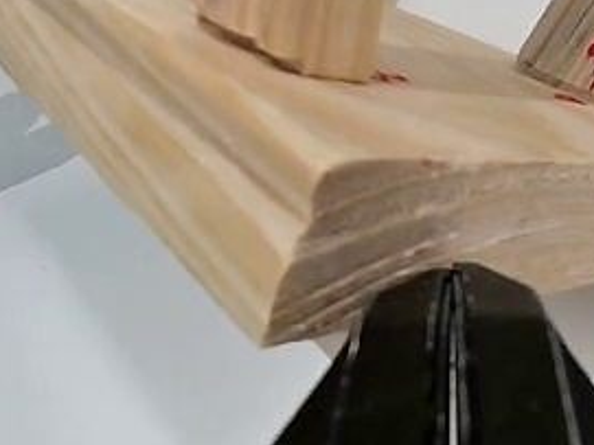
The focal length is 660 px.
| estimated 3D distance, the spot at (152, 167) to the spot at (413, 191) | 4.1 centimetres |
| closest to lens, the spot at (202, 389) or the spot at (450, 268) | The spot at (450, 268) |
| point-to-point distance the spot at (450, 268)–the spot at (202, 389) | 15.3 centimetres |
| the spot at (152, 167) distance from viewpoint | 10.8 centimetres |
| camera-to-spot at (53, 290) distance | 30.8 centimetres |
